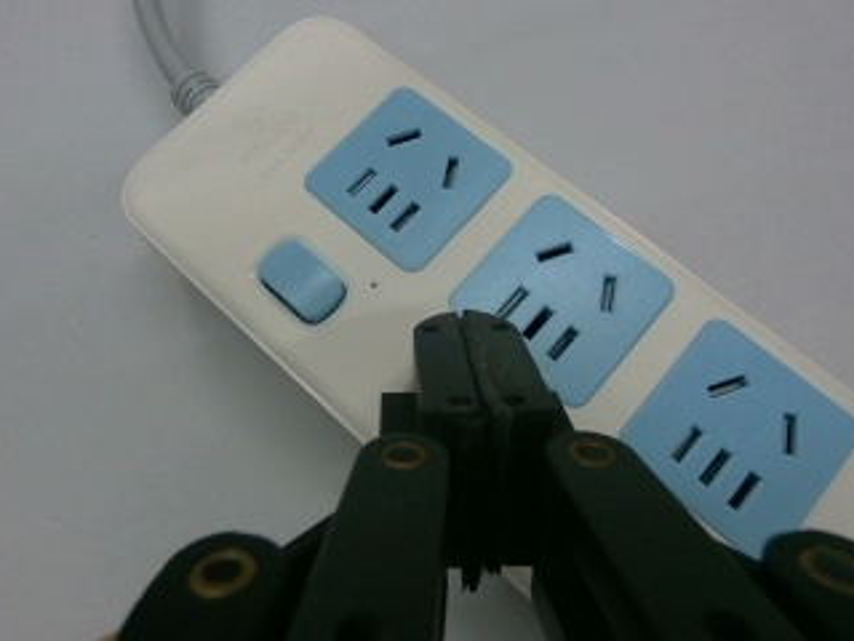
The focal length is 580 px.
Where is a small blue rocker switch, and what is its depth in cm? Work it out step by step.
Location: (302, 279)
Endpoints: (280, 301), (321, 260)
Span in pixels = sqrt((321 - 280)**2 + (301 - 260)**2) = 58 px
Actual span ~ 1.2 cm
Distance from the camera = focal length * actual span / span in pixels = 580 * 1.2 / 58 = 12.0 cm
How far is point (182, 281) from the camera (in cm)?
15.4
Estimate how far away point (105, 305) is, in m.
0.153
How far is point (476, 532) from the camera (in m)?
0.079
